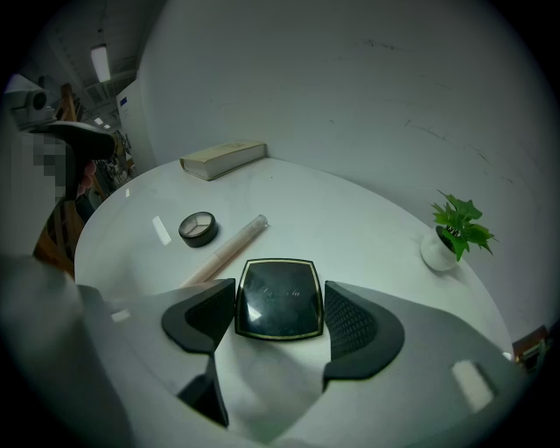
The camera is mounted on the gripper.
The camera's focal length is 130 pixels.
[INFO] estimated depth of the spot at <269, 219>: 0.19 m
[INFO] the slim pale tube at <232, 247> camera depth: 0.14 m
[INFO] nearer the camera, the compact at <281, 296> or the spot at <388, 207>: the compact at <281, 296>
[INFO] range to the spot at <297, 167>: 0.34 m
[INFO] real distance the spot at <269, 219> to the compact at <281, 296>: 0.11 m
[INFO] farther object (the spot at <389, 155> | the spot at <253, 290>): the spot at <389, 155>
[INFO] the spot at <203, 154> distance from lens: 0.30 m
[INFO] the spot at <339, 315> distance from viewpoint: 0.06 m
